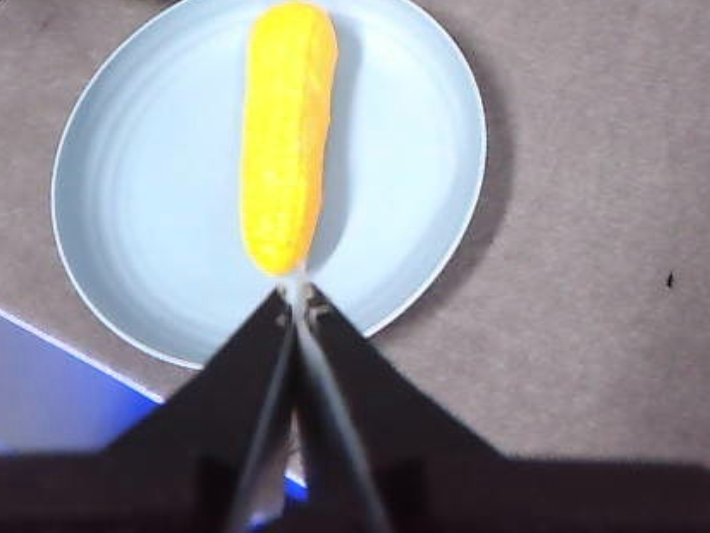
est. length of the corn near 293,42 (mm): 131
